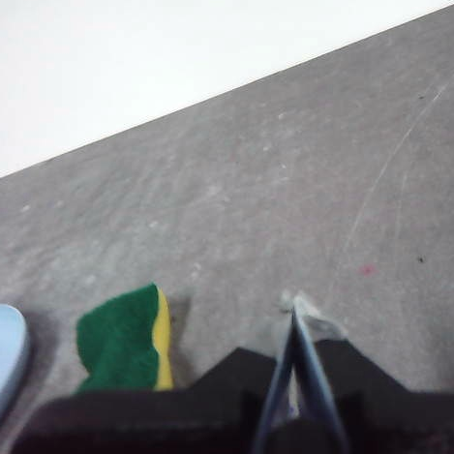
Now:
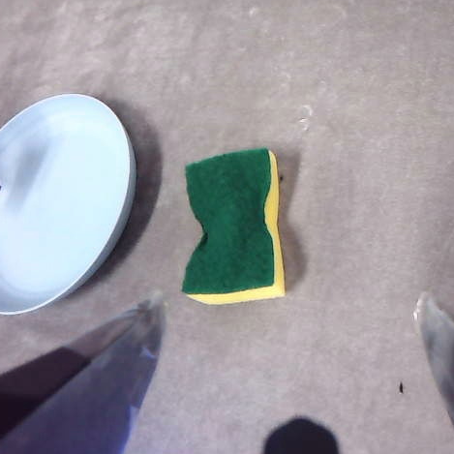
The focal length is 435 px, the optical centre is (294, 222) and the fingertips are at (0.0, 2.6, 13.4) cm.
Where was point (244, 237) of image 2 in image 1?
[127, 353]
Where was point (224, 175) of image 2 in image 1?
[112, 313]
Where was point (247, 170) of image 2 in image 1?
[135, 303]
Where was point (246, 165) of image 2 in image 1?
[135, 299]
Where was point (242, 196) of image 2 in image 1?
[129, 324]
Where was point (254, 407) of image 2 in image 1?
out of view
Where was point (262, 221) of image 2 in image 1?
[149, 340]
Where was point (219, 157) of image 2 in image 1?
[109, 301]
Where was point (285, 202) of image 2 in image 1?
[176, 337]
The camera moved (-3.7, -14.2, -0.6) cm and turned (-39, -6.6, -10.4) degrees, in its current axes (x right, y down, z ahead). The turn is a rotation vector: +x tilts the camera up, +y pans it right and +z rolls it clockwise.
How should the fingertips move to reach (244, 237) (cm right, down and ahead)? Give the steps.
Same point in image 1: (127, 353)
Lens distortion: small
Corrected for the turn = (127, 353) rotated by (39, 6.6, 10.4) degrees = (183, 17)
Parallax in y = 17 - 237 = -220 px
Pixels from centre = 17 - 222 = -205 px
Depth = (focal length * move down - pixels from centre * move ahead) / parallax = (435 * (-14.2) - (-205) * (-0.6)) / (-220) = (-6177 - 123) / (-220) = -6300 / (-220) = 28.6 cm
Right of the camera = (x - centre x) * depth / focal length = (244 - 294) * 28.6 / 435 = -3.3 cm
Down from the camera = (y - centre y) * depth / focal length = (237 - 222) * 28.6 / 435 = 1.0 cm
Offset = (right, down, depth) - fingertips = (-3.3, 1.0, 28.6) - (0.0, 2.6, 13.4) = (-3.3, -1.6, 15.2) cm
Between the fingers? no
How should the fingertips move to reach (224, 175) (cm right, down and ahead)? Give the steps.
Same point in image 1: (112, 313)
Lens distortion: small
Corrected for the turn = (112, 313) rotated by (39, 6.6, 10.4) degrees = (166, -32)
Parallax in y = -32 - 175 = -207 px
Pixels from centre = -32 - 222 = -254 px
Depth = (focal length * move down - pixels from centre * move ahead) / parallax = (435 * (-14.2) - (-254) * (-0.6)) / (-207) = (-6177 - 152.4) / (-207) = -6329.4 / (-207) = 30.6 cm
Right of the camera = (x - centre x) * depth / focal length = (224 - 294) * 30.6 / 435 = -4.9 cm
Down from the camera = (y - centre y) * depth / focal length = (175 - 222) * 30.6 / 435 = -3.3 cm
Offset = (right, down, depth) - fingertips = (-4.9, -3.3, 30.6) - (0.0, 2.6, 13.4) = (-4.9, -5.9, 17.2) cm
Between the fingers? no
